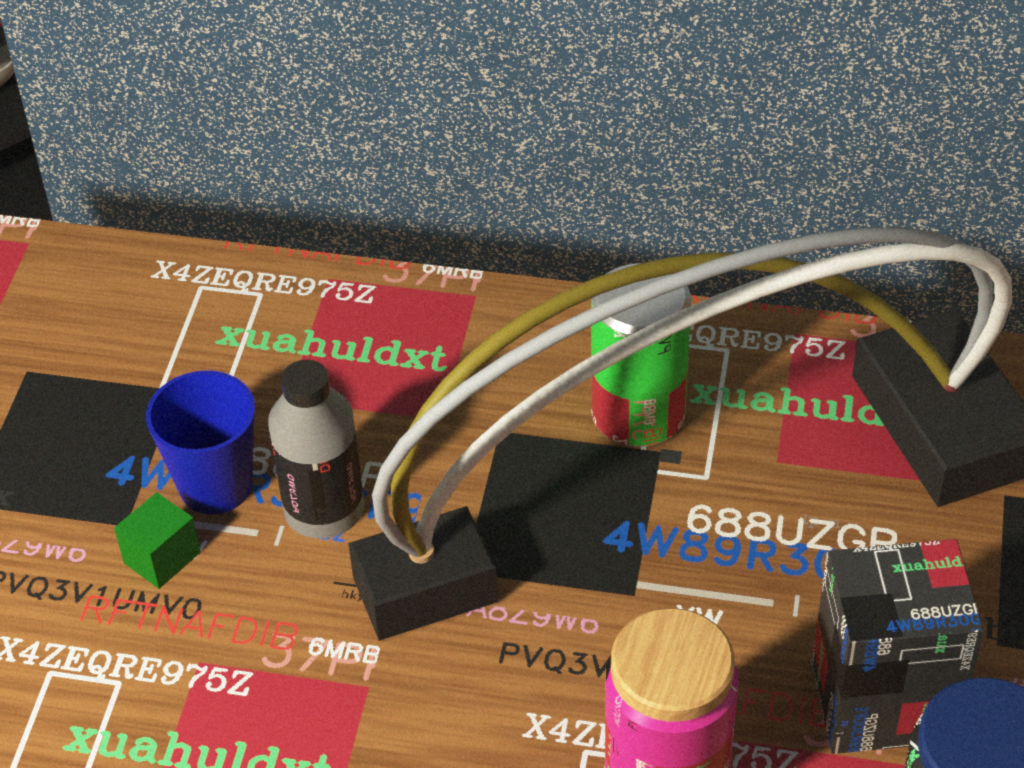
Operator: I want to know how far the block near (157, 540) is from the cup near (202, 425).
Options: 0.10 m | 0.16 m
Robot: 0.10 m
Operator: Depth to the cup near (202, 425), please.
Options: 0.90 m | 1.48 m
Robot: 1.48 m
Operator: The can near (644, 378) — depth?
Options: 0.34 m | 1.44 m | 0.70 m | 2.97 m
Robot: 1.44 m
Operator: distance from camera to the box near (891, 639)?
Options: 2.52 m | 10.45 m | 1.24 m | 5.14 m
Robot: 1.24 m
